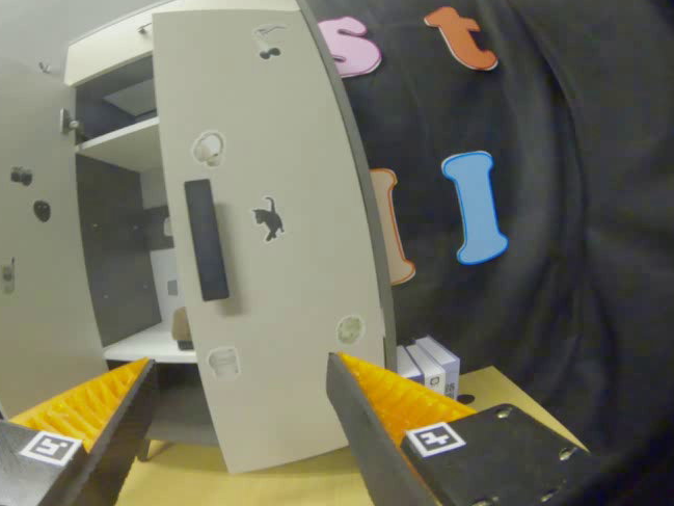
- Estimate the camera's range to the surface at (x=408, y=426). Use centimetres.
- around 10.1 cm
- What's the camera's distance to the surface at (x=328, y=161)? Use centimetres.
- around 44.0 cm
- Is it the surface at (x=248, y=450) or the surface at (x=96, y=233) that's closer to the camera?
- the surface at (x=248, y=450)
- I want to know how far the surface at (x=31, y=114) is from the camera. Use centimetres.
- around 31.7 cm
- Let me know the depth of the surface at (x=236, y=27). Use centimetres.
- around 37.6 cm
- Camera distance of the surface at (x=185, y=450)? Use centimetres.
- around 58.1 cm
